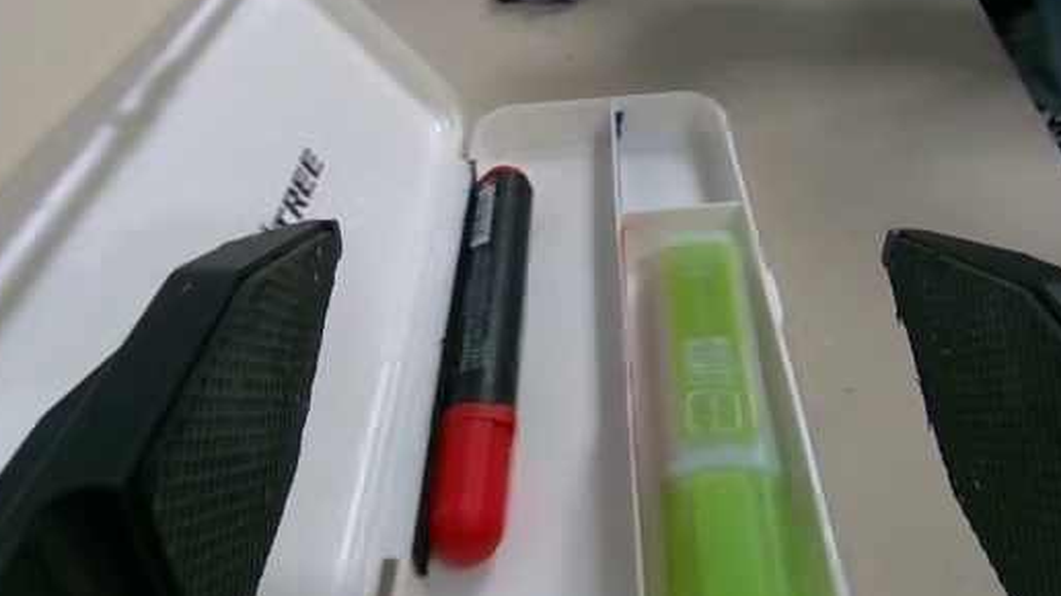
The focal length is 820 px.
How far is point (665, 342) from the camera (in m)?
0.199
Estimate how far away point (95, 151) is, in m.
0.156
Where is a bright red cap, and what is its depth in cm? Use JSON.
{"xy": [471, 486], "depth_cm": 17.2}
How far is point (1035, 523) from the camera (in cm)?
7.2
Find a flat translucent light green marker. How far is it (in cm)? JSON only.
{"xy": [720, 453], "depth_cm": 17.2}
